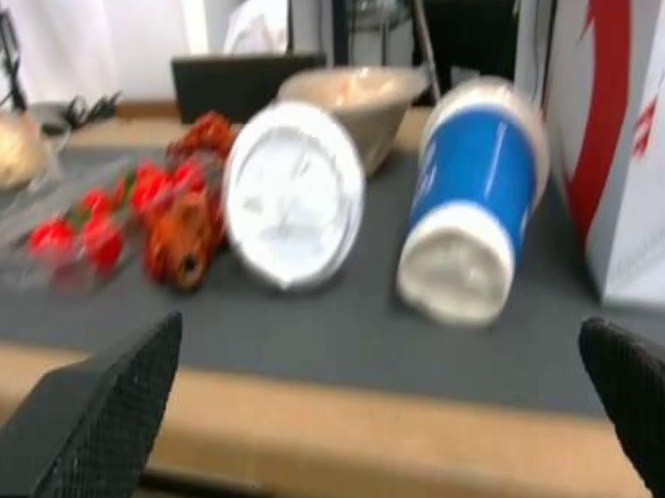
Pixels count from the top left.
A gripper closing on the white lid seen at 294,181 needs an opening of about 0.086 meters.
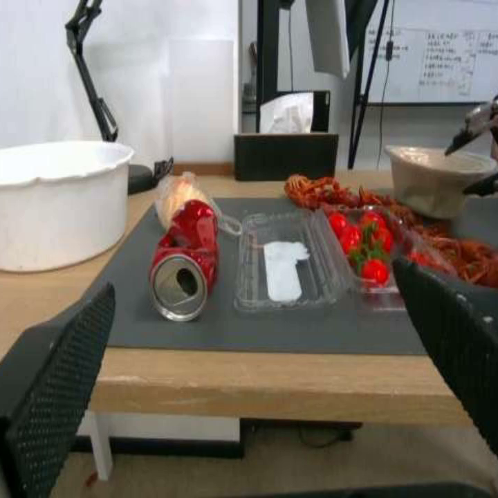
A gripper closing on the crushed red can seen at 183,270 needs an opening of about 0.061 meters.
